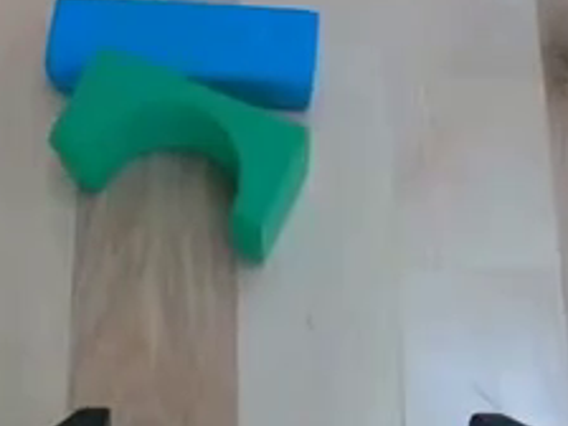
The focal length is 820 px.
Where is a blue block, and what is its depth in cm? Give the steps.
Pixel: (183, 46)
Endpoints: (47, 40), (318, 61)
Size in pixels = sqrt((318 - 47)**2 + (61 - 40)**2) = 272 px
Actual size ~ 7.6 cm
Depth = focal length * actual size / size in pixels = 820 * 7.6 / 272 = 22.9 cm
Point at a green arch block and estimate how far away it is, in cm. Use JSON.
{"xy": [173, 128], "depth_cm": 22.3}
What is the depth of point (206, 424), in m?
0.217
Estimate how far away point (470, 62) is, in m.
0.236
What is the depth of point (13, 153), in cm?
24.1
